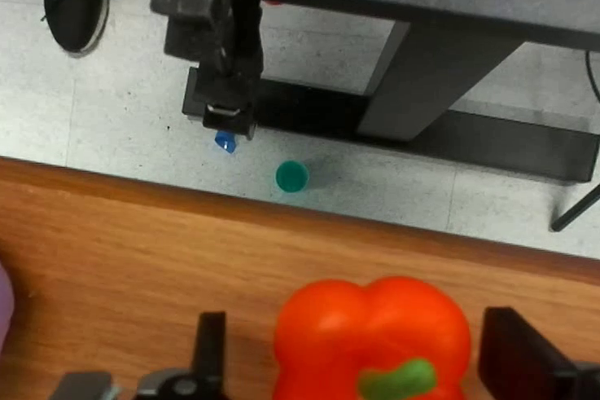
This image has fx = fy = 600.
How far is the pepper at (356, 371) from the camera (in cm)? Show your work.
True span ≈ 4.8 cm
Endpoints: (278, 369), (464, 374)
Span in the image = √((464 − 278)² + (374 − 369)²) = 186 px
Distance = focal length × true span / span in the image = 600 × 4.8 / 186 = 15.5 cm
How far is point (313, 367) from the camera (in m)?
0.155
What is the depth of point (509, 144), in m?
0.844
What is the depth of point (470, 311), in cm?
17.6
